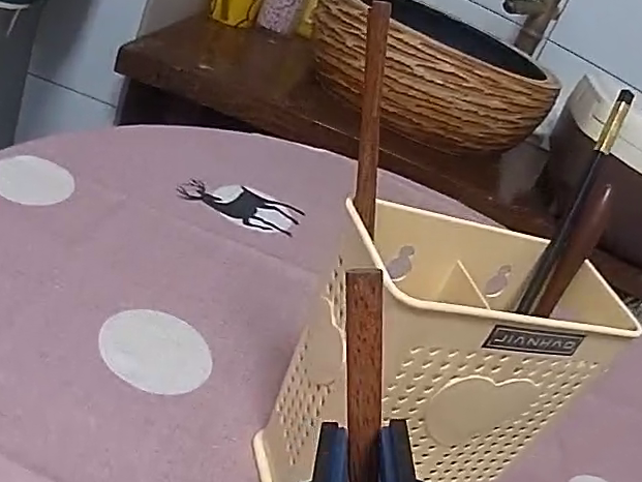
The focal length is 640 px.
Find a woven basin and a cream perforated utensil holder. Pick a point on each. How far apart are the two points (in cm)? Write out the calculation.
Woven basin: pixel (457, 90), depth: about 75.9 cm
Cream perforated utensil holder: pixel (475, 375), depth: about 25.9 cm
Offset across the image: about 28.2 cm
Depth offset = 75.9 - 25.9 = 50.0 cm
Total distance = sqrt(offset across the image^2 + depth offset^2) = sqrt(28.2^2 + 50.0^2) = 57.4 cm
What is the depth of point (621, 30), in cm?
107.6
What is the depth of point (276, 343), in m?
0.41
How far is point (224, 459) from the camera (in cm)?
31.7
